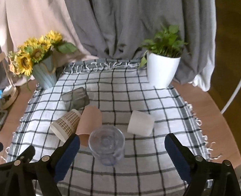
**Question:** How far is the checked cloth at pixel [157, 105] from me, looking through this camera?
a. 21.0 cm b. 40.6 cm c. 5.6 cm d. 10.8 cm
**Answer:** b

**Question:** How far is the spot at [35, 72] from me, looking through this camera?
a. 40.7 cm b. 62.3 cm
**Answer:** a

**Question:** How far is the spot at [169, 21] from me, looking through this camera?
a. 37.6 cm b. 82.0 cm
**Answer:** a

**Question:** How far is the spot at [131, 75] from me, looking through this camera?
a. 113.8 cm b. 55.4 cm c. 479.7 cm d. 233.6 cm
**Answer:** b

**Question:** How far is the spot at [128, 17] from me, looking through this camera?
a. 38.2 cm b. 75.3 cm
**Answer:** a

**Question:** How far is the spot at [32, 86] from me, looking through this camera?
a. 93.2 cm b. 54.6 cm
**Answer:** b

